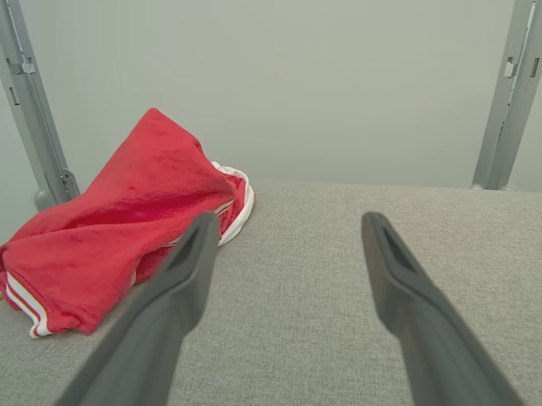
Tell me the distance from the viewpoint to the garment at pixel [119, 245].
About 30.2 cm.
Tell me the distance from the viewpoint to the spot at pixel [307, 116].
About 76.0 cm.
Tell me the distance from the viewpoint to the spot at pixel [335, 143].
About 77.8 cm.
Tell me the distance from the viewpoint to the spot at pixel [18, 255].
About 31.0 cm.
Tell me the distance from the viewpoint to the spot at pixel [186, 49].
About 73.7 cm.
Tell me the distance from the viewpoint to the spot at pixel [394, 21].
About 65.4 cm.
